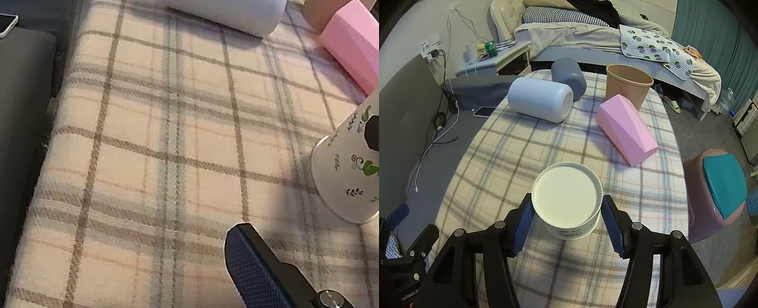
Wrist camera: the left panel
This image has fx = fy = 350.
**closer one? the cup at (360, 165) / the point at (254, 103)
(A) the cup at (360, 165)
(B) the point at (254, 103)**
A

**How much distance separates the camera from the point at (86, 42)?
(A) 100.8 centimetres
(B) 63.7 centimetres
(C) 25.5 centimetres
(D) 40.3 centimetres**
C

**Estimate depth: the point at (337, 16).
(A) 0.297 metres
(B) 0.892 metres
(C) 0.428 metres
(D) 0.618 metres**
A

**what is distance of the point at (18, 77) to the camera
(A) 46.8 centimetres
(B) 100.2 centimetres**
A

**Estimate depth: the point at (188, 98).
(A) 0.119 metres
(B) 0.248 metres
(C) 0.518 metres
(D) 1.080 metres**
B

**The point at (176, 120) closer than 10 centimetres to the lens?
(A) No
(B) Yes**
A

